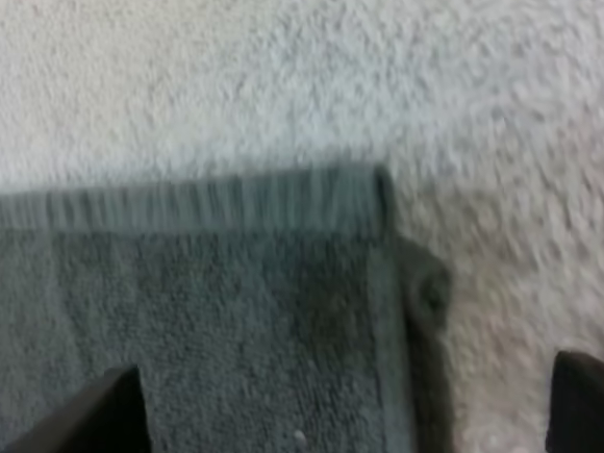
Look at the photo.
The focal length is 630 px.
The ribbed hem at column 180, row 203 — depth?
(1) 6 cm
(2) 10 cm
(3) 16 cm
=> 3
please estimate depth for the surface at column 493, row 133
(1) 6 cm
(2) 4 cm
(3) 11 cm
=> 3
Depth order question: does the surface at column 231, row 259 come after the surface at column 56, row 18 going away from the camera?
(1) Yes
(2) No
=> 2
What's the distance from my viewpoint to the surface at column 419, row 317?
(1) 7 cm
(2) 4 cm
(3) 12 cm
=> 3
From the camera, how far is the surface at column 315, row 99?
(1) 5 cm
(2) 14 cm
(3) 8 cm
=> 2
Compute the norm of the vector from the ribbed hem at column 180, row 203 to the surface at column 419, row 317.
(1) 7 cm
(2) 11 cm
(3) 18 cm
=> 1
